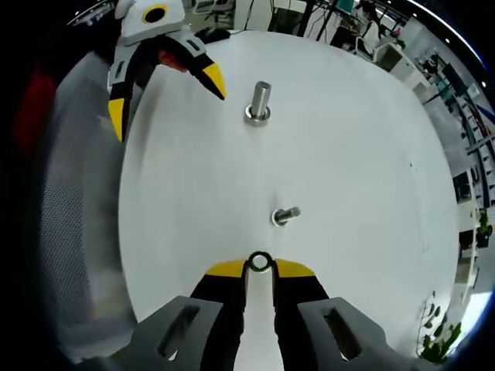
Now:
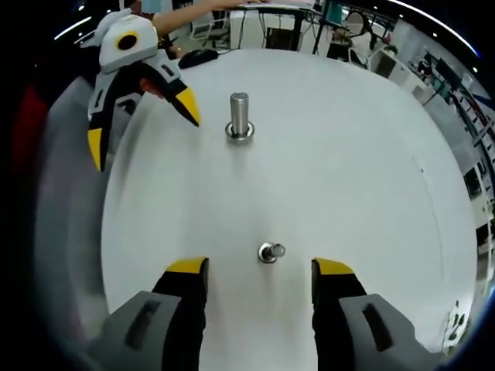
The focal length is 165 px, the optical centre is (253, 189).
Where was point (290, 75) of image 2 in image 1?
[300, 62]
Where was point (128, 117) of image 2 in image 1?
[140, 91]
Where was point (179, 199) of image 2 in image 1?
[201, 170]
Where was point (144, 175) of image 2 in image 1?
[163, 147]
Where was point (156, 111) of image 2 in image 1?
[170, 86]
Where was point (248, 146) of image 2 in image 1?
[264, 128]
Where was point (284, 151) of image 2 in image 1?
[293, 133]
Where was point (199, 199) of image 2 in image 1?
[220, 171]
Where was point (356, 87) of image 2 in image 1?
[361, 80]
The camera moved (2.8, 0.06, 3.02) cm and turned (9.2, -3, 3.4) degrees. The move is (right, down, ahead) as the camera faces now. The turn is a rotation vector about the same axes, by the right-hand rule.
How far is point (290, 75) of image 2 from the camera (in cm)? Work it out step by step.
In image 1: (300, 62)
Lens distortion: too large to triangulate
Depth by eye ≈ 29.8 cm
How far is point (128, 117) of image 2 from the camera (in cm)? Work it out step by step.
In image 1: (140, 91)
Lens distortion: too large to triangulate
Depth by eye ≈ 23.1 cm
